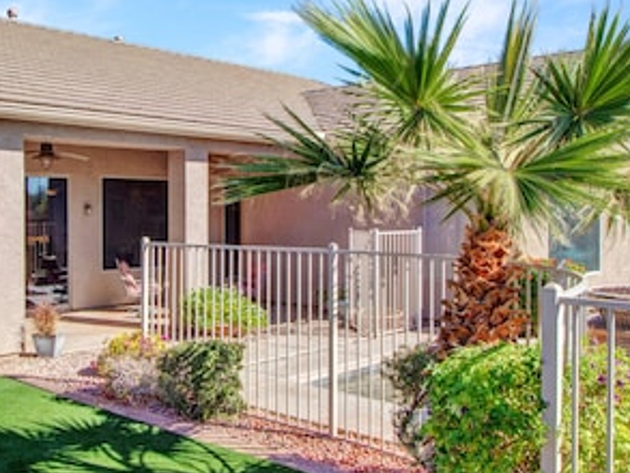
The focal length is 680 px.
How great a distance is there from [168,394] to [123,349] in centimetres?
148

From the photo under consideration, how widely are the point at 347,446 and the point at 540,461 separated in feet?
14.3

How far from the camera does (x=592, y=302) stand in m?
3.53

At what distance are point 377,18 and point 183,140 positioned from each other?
8428 millimetres

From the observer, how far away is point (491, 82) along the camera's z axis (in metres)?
6.26

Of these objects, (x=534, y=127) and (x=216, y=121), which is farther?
(x=216, y=121)

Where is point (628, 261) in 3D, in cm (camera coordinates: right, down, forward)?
(955, 70, 2188)

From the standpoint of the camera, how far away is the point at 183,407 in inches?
343

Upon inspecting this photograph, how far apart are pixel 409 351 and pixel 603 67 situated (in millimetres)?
3587

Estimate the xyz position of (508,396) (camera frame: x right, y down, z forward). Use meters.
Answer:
(1.00, 0.83, 3.74)

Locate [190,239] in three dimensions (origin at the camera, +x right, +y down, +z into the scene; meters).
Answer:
(-2.47, 0.05, 13.25)

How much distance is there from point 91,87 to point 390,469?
9.70 m

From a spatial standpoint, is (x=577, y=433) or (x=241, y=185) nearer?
(x=577, y=433)

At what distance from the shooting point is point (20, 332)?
11.3 meters

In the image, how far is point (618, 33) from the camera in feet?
17.6

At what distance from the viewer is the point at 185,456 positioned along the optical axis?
7.36m

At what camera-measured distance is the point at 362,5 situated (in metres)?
5.73

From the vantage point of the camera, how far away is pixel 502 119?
604cm

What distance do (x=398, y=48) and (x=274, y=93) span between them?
14.6 m

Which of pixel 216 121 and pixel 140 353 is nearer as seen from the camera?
pixel 140 353

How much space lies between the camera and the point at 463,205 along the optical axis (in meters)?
5.82

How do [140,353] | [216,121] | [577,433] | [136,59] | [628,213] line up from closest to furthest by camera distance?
[577,433], [628,213], [140,353], [216,121], [136,59]

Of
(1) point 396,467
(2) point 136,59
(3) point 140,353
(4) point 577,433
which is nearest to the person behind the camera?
(4) point 577,433
